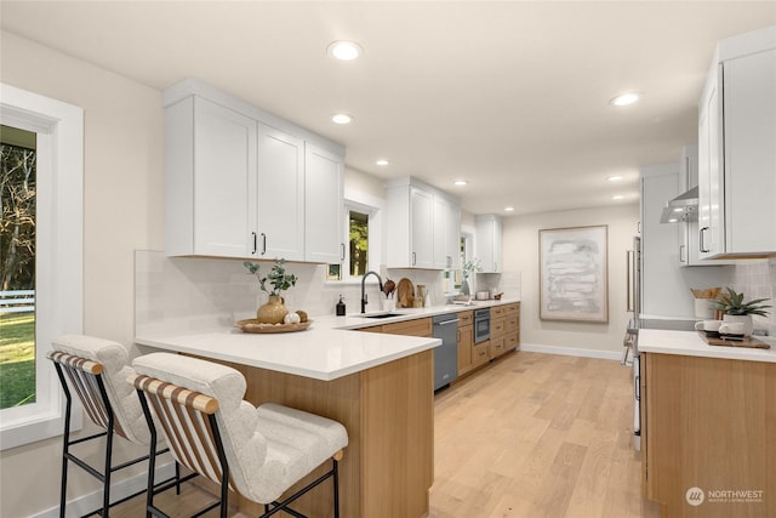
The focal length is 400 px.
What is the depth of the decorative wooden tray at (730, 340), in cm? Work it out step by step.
Edge pixels: (701, 338), (770, 345)
Physical size ≈ 35.2 cm
Size in pixels = √((770 - 701)² + (345 - 338)²) = 69 px
Distance from the camera = focal length × physical size / size in pixels = 400 × 35.2 / 69 = 204.1 cm
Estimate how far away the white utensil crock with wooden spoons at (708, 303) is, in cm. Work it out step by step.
Edge pixels: (706, 288), (706, 319)
Physical size ≈ 24.5 cm
Size in pixels = 319 - 288 = 31 px
Distance from the camera = focal length × physical size / size in pixels = 400 × 24.5 / 31 = 316.1 cm
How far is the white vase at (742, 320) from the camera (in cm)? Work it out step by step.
Edge pixels: (722, 320), (753, 320)
Physical size ≈ 16.0 cm
Size in pixels = 753 - 722 = 31 px
Distance from the camera = focal length × physical size / size in pixels = 400 × 16.0 / 31 = 206.5 cm
